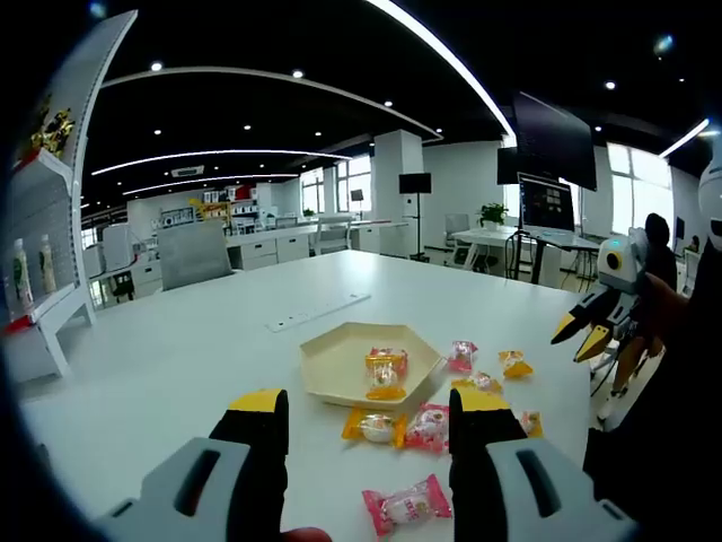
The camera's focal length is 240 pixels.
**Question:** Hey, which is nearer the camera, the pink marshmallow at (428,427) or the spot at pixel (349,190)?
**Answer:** The pink marshmallow at (428,427)

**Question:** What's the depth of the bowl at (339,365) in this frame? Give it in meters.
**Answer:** Approx. 0.356 meters

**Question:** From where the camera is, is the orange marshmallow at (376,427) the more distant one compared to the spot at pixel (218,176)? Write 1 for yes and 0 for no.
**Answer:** 0

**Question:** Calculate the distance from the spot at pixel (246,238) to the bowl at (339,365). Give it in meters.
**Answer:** Approx. 2.542 meters

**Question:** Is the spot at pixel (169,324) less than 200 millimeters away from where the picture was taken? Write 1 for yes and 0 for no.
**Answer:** 0

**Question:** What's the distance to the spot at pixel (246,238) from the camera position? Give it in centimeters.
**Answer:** Approx. 244.1 centimeters

